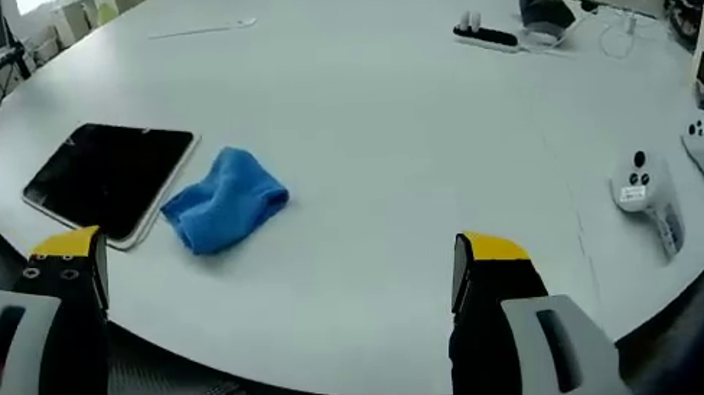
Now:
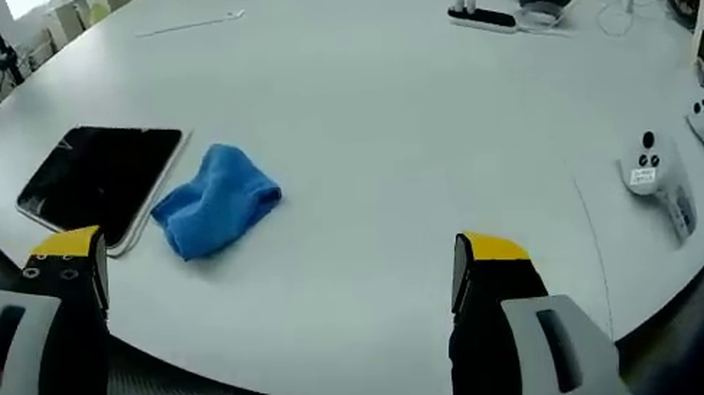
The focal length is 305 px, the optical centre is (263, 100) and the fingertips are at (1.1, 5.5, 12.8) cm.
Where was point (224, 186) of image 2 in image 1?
[234, 188]
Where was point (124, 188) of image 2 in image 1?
[131, 185]
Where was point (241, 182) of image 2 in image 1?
[250, 184]
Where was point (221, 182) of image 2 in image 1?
[232, 184]
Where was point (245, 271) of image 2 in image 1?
[253, 269]
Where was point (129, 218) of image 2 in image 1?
[138, 214]
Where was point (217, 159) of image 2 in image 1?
[227, 162]
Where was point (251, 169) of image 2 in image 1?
[261, 172]
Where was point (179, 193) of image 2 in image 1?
[188, 193]
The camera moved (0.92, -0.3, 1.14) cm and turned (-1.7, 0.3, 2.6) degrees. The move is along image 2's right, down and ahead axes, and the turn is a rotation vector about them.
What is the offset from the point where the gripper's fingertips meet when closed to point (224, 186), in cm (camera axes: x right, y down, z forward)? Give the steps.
In image 1: (234, 188)
Lens distortion: too large to triangulate
Estimated depth ≈ 23.4 cm
Right of the camera ≈ -3.1 cm
Down from the camera ≈ 6.8 cm
Offset = (right, down, depth) - fingertips = (-3.1, 6.8, 23.4) - (1.1, 5.5, 12.8) = (-4.2, 1.3, 10.6) cm
Between the fingers? no
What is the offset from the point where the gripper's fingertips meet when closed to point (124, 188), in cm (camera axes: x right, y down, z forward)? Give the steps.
In image 1: (131, 185)
Lens distortion: too large to triangulate
Estimated depth ≈ 28.0 cm
Right of the camera ≈ -14.3 cm
Down from the camera ≈ 9.0 cm
Offset = (right, down, depth) - fingertips = (-14.3, 9.0, 28.0) - (1.1, 5.5, 12.8) = (-15.4, 3.5, 15.2) cm
Between the fingers? no
